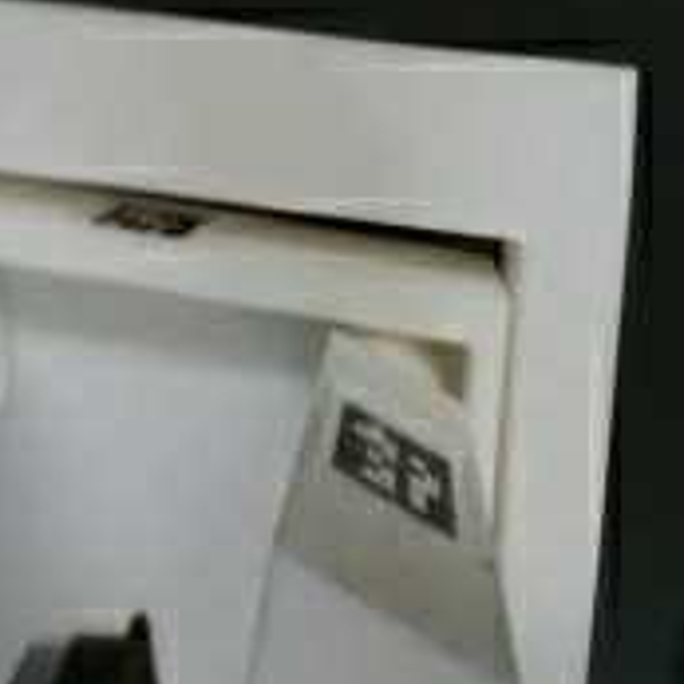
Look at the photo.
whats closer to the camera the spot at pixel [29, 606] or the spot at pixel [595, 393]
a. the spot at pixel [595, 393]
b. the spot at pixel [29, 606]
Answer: a.
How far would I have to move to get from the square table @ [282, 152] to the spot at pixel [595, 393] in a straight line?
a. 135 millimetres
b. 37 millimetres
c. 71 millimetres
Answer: c.
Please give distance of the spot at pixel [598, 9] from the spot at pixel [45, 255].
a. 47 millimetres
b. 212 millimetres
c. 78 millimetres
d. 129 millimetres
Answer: d.
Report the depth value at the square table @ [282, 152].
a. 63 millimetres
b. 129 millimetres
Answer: b.
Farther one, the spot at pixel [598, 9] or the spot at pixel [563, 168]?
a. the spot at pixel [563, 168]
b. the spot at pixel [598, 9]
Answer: b.
